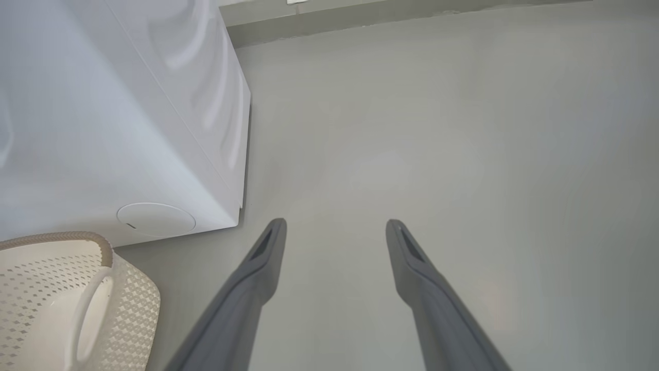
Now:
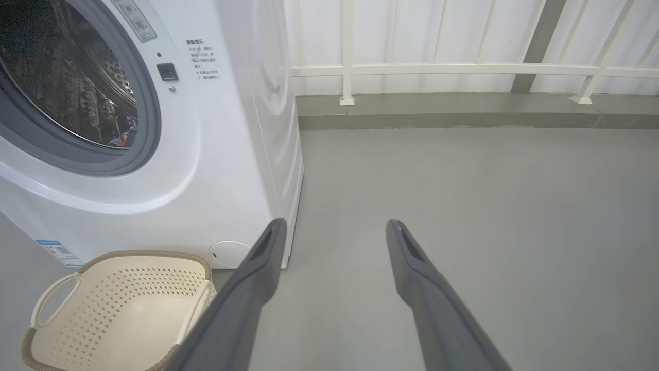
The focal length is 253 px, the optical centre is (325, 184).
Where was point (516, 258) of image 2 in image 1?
[530, 163]
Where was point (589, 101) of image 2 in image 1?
out of view
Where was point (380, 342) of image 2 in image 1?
[370, 300]
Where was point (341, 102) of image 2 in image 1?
[288, 1]
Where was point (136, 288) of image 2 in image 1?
[45, 286]
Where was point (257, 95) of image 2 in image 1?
out of view
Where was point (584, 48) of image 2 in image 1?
out of view
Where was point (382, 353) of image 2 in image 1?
[374, 313]
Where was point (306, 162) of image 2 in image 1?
[252, 85]
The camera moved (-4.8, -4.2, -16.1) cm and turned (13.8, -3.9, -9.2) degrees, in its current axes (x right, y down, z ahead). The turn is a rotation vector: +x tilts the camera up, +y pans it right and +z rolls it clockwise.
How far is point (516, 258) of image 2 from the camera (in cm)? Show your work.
In image 1: (530, 163)
Lens distortion: small
With the camera's turn undone = (530, 163) rotated by (-13.8, 3.9, 9.2) degrees = (562, 262)
Disparity in x = 562 - 516 = 46 px
Pixels from centre = 562 - 325 = 237 px
Depth = (focal length * move right - pixels from centre * move ahead) / disparity = (253 * (-4.8) - 237 * (-16.1)) / 46 = (-1214.4 - (-3815.7)) / 46 = 2601.3 / 46 = 56.6 cm
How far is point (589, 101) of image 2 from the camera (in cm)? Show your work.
In image 1: out of view, so can't triangulate
Depth ≈ 101.5 cm
